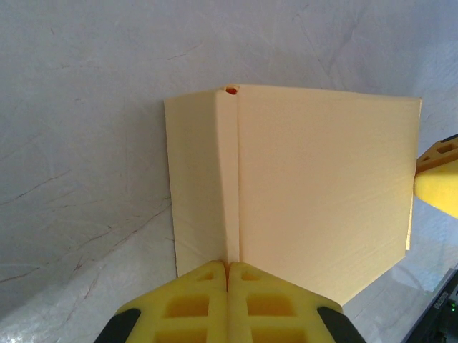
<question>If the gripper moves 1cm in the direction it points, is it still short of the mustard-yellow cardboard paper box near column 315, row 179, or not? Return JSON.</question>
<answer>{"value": true}</answer>
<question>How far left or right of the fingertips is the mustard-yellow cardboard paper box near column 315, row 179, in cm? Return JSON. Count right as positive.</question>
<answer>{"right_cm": 4}</answer>
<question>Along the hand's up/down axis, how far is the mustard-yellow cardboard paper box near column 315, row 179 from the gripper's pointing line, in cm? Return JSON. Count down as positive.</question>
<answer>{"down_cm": -2}</answer>
